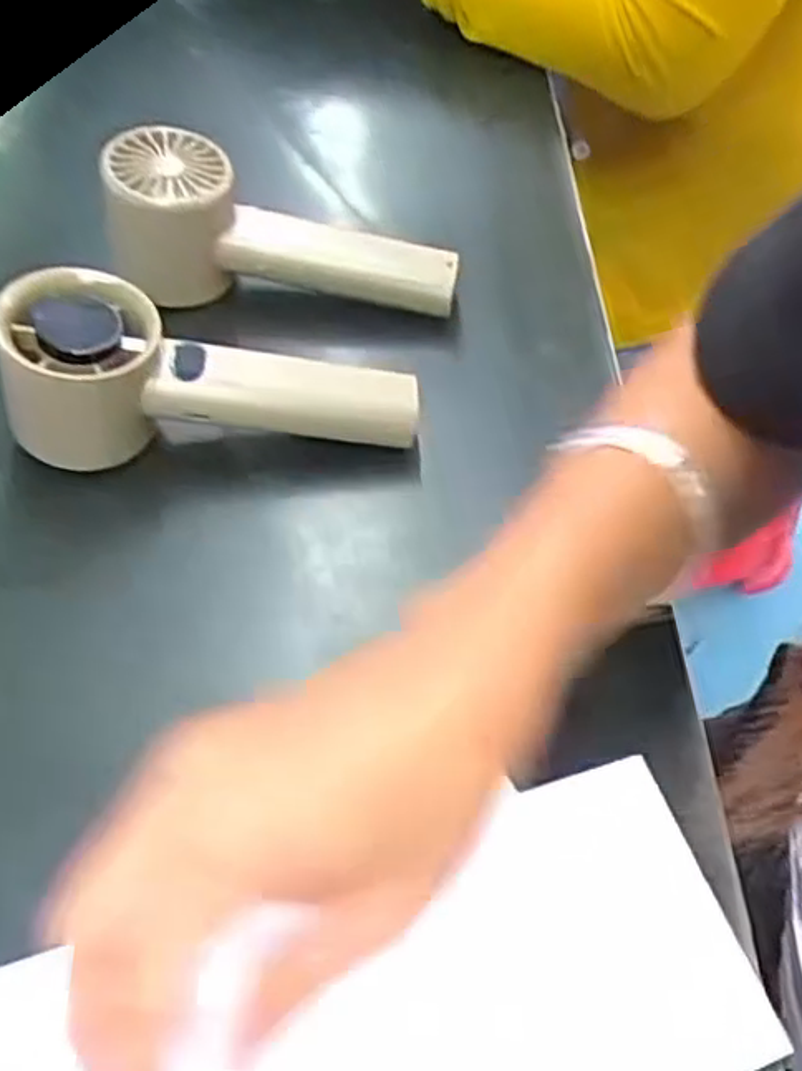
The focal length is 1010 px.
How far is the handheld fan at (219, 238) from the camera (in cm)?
46.8
